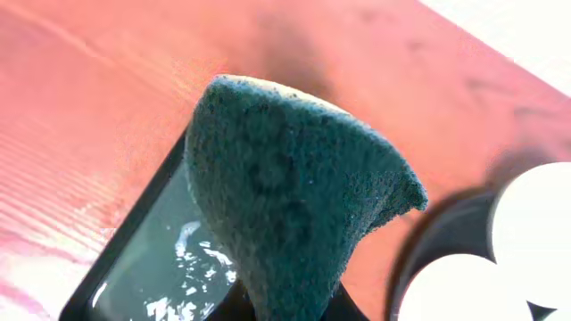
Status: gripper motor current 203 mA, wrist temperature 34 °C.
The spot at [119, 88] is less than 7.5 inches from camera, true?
No.

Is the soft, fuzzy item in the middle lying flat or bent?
Bent into a curve

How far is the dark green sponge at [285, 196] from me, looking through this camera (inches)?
2.6 inches.

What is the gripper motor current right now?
The gripper motor current is 203 mA.

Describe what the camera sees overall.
A soft, fuzzy dark teal item is close to the camera in the middle of the view. Behind it is a reddish surface with a dark, flat tray-like object on the left, and some rounded objects are partly in view on the right.

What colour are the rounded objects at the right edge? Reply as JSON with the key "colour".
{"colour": "white"}

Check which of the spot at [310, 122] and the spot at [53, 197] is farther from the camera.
The spot at [53, 197].

